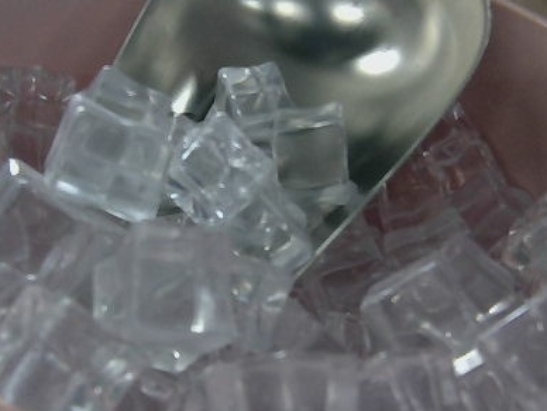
Tell me the distance from the viewpoint to point (x=419, y=64). Tell me briefly.

The depth of point (x=419, y=64) is 0.203 metres.

Can you tell how far point (x=498, y=19) is from the camera? Tell me briefly.

The estimated depth of point (x=498, y=19) from the camera is 0.206 metres.

Distance of point (x=227, y=401) from the lens? Tell me briefly.

The depth of point (x=227, y=401) is 0.131 metres.

Is point (x=350, y=19) at less than 0.1 metres from the camera?

No.

which one closer to camera, point (x=313, y=91) or point (x=480, y=349)? Tell me briefly.

The nearer to the camera, of point (x=313, y=91) and point (x=480, y=349), is point (x=480, y=349).

How far does the camera sit from point (x=277, y=51)? Tell me briefly.

The range from the camera to point (x=277, y=51) is 0.212 metres.

how far apart point (x=480, y=349) and point (x=498, y=19)
Tell me briefly.

distance from point (x=480, y=349) to point (x=498, y=19) is roughly 0.108 metres

I need the actual distance from point (x=227, y=401) to point (x=277, y=51), not the on-screen one. Tell me briefly.

Straight-line distance, point (x=227, y=401) to point (x=277, y=51): 0.120 metres.

